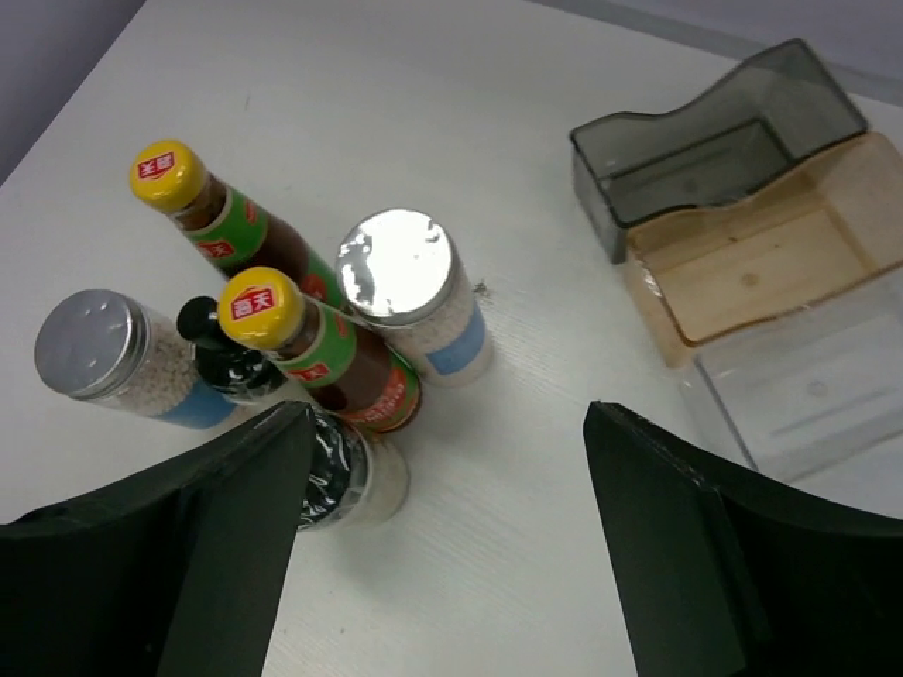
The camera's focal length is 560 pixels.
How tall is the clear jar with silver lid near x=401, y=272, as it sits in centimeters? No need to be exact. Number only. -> 15
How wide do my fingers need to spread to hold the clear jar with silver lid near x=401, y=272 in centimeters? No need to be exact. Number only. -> 5
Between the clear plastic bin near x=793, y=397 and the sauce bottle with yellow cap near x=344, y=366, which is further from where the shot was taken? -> clear plastic bin
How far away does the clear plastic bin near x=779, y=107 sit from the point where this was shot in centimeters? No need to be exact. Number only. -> 39
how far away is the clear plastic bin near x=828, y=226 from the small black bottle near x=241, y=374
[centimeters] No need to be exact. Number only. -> 39
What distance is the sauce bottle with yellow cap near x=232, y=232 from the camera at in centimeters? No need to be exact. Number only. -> 29
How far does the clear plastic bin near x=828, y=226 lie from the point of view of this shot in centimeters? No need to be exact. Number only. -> 38
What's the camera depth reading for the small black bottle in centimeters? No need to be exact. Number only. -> 30
